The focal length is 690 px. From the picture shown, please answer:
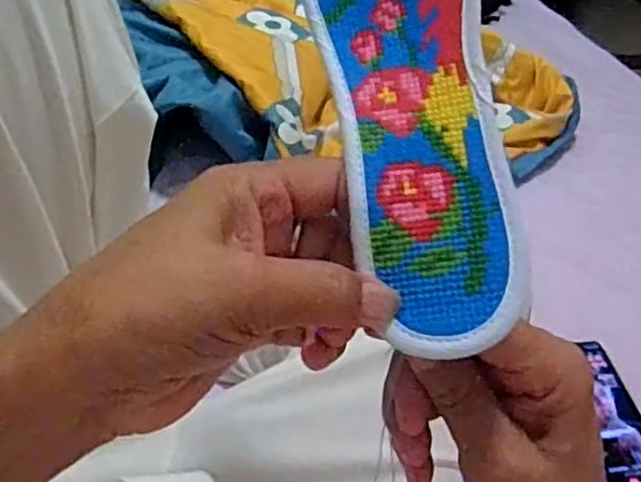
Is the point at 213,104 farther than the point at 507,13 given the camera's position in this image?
No

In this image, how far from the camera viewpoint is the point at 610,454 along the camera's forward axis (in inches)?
23.19

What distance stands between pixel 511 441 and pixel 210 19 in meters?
0.715

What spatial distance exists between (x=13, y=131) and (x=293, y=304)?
6.96 inches

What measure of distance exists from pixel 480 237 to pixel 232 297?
0.089 m

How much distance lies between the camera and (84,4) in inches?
12.96

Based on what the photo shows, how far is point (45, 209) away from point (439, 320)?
20.2 cm

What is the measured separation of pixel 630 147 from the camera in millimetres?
977

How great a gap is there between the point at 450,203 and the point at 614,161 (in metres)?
0.811

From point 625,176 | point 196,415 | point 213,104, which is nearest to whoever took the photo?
point 196,415

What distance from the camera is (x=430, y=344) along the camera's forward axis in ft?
0.776

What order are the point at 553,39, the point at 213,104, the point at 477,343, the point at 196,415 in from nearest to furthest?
the point at 477,343, the point at 196,415, the point at 213,104, the point at 553,39

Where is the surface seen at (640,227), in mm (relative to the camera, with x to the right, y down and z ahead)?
(420, -19, 883)

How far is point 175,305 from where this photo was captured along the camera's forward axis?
0.202 m

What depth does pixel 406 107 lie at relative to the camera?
0.838 feet

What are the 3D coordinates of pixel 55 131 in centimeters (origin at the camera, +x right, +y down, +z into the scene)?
(-12.3, -5.3, 33.0)

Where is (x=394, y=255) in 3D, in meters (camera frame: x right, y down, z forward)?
(0.026, 0.004, 0.245)

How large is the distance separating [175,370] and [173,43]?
72.7cm

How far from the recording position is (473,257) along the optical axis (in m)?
0.238

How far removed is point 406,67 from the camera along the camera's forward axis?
0.260 m

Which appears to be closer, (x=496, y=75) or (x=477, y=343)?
(x=477, y=343)

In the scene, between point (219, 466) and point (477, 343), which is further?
point (219, 466)

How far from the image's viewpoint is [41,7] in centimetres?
31.2
